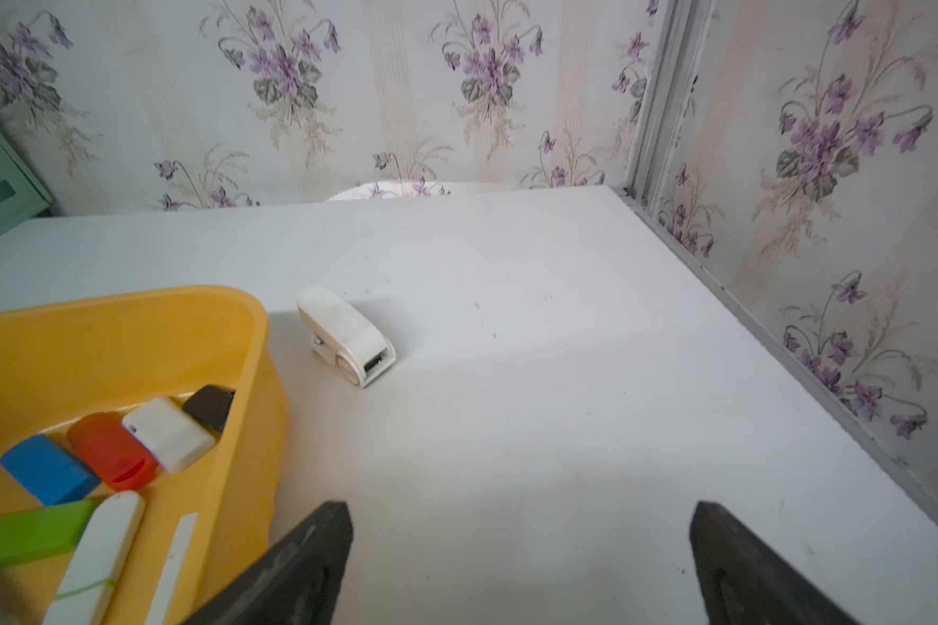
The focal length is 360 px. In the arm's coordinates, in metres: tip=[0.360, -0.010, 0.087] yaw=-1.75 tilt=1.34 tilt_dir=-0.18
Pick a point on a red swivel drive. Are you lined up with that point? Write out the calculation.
Red swivel drive: pixel (107, 446)
Where the gripper would land, going straight down: (506, 613)
Gap right in the image ≈ -0.199 m
Gap up in the image ≈ 0.056 m
Image right, in the arm's axes = (cos(yaw), sin(yaw)) = (cos(-1.75), sin(-1.75)) = (-0.178, -0.984)
Image up, in the arm's axes = (-sin(yaw), cos(yaw)) = (0.984, -0.178)
Move = gap right × image right + gap up × image up = -0.199 × (-0.178, -0.984) + 0.056 × (0.984, -0.178) = (0.091, 0.186) m
New position = tip + move = (0.360, -0.010) + (0.091, 0.186) = (0.451, 0.176) m
Length of the move = √(0.091² + 0.186²) = 0.207 m
Lined up (within 0.02 m)? 0.207 ≥ 0.02, so no
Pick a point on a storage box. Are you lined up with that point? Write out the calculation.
Storage box: pixel (89, 355)
Where the gripper would land, going straight down: (506, 613)
Gap right in the image ≈ -0.222 m
Gap up in the image ≈ 0.091 m
Image right, in the arm's axes = (cos(yaw), sin(yaw)) = (cos(-1.75), sin(-1.75)) = (-0.178, -0.984)
Image up, in the arm's axes = (-sin(yaw), cos(yaw)) = (0.984, -0.178)
Move = gap right × image right + gap up × image up = -0.222 × (-0.178, -0.984) + 0.091 × (0.984, -0.178) = (0.129, 0.202) m
New position = tip + move = (0.360, -0.010) + (0.129, 0.202) = (0.489, 0.192) m
Length of the move = √(0.129² + 0.202²) = 0.240 m
Lined up (within 0.02 m)? 0.240 ≥ 0.02, so no
